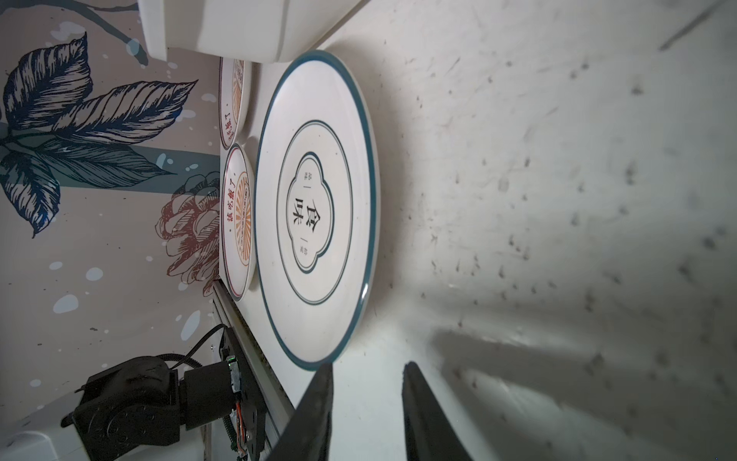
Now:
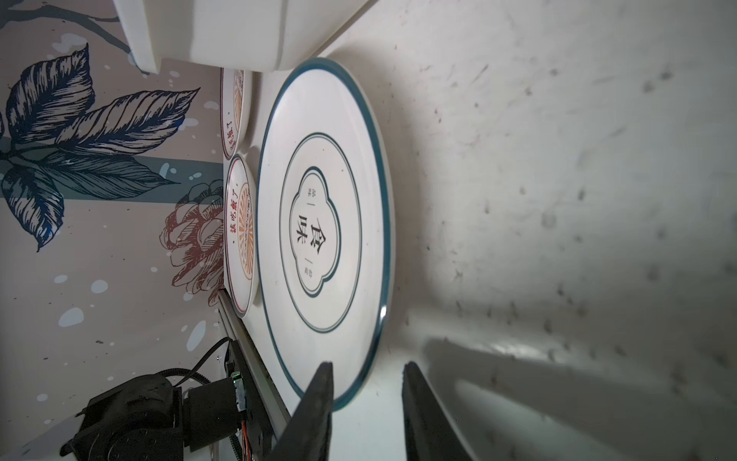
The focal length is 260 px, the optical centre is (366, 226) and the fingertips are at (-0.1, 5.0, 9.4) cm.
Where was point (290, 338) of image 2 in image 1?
[285, 313]
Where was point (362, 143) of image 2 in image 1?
[354, 127]
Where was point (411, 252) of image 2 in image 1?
[395, 223]
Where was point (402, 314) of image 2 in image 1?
[387, 279]
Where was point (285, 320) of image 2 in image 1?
[280, 297]
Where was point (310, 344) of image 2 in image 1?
[304, 316]
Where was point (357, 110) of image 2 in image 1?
[350, 97]
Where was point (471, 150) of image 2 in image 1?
[446, 130]
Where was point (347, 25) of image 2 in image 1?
[342, 22]
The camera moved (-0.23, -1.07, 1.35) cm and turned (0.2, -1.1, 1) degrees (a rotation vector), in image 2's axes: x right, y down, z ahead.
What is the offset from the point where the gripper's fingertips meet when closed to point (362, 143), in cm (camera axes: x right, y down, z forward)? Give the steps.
In image 1: (354, 127)
Lens distortion: small, but non-square pixels can throw off triangulation
Estimated depth ≈ 10.6 cm
Right of the camera ≈ -0.2 cm
Down from the camera ≈ -3.2 cm
Offset = (right, down, depth) − fingertips = (-0.2, -3.2, 10.6) − (-0.1, 5.0, 9.4) = (-0.1, -8.2, 1.2) cm
If I closed now, would that point be between the fingertips? no
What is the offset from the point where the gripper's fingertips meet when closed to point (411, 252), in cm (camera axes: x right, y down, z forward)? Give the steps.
In image 1: (395, 223)
Lens distortion: small
Without the rotation = (395, 223) rotated by (-0.2, 1.1, -1) degrees = (400, 223)
Parallax in y = 223 − 252 = -29 px
Pixels from centre = 223 − 226 = -3 px
Depth = (focal length × move down − pixels from centre × move ahead) / parallax = (260 × (-1.07) − (-3) × 1.35) / (-29) = (-278.2 − (-4.05)) / (-29) = -274.15 / (-29) = 9.5 cm
Right of the camera = (x − centre x) × depth / focal length = (411 − 366) × 9.5 / 260 = 1.6 cm
Down from the camera = (y − centre y) × depth / focal length = (252 − 226) × 9.5 / 260 = 0.9 cm
Offset = (right, down, depth) − fingertips = (1.6, 0.9, 9.5) − (-0.1, 5.0, 9.4) = (1.7, -4.1, 0.1) cm
If I closed now, would that point be between the fingertips? no
